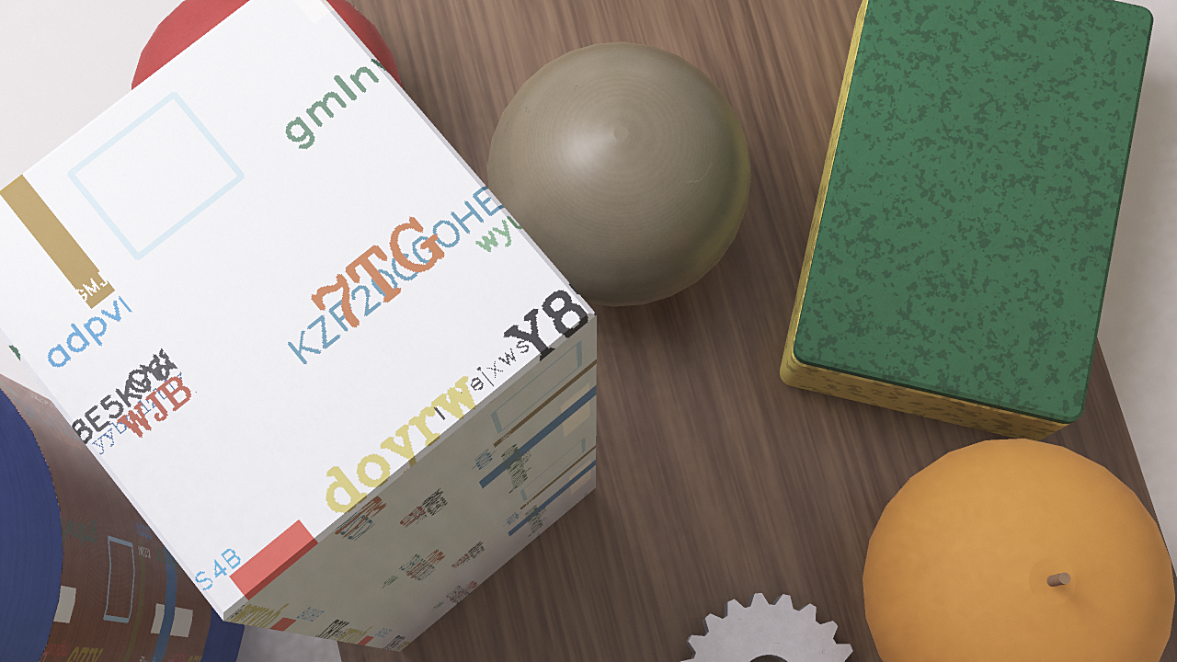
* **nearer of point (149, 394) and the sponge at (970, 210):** point (149, 394)
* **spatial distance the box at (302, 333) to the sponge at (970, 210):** 0.231 metres
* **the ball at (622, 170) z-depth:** 0.394 metres
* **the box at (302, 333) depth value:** 0.236 metres
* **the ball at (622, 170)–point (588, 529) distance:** 0.102 metres
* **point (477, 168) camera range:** 0.463 metres
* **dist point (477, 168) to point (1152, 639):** 0.212 metres
